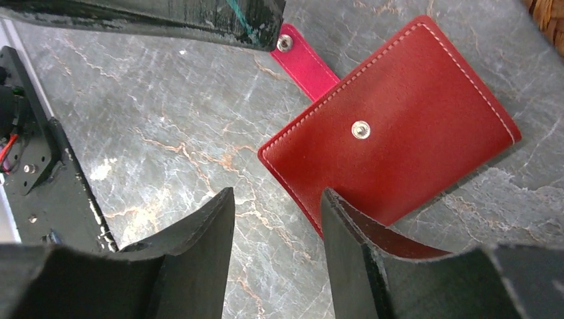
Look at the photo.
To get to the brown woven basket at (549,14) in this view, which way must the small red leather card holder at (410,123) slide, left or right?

right

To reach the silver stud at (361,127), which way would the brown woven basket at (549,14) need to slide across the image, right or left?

left

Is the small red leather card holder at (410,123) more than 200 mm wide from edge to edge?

no

